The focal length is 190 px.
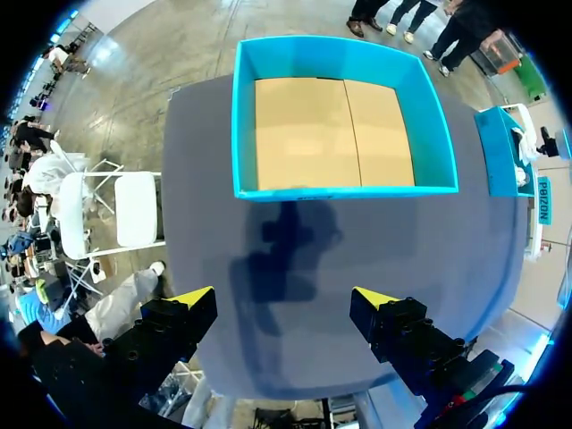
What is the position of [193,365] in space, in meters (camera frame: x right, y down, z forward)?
(-0.872, 1.411, 1.243)

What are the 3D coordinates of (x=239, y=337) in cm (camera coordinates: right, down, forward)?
(-11.1, 29.5, 39.5)

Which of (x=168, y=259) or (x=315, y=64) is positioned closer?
(x=315, y=64)

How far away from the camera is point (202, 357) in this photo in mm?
404

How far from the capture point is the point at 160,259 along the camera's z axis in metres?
1.21

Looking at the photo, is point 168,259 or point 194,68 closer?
point 168,259

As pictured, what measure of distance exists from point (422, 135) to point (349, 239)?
0.934 ft

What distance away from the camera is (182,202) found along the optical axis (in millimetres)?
379

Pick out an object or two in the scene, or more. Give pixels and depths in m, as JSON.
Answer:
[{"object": "empty box", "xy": [344, 189], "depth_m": 0.229}]

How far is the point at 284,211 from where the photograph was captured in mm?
375

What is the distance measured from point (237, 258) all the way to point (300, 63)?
17.22 inches

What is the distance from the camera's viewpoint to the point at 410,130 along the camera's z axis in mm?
331

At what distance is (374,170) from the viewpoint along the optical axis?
1.180ft

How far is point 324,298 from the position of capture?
1.257 feet

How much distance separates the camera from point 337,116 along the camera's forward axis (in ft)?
1.16

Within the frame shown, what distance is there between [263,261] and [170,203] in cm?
25.3

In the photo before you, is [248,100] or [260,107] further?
[260,107]

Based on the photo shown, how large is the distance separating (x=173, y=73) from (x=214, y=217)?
175.6 cm
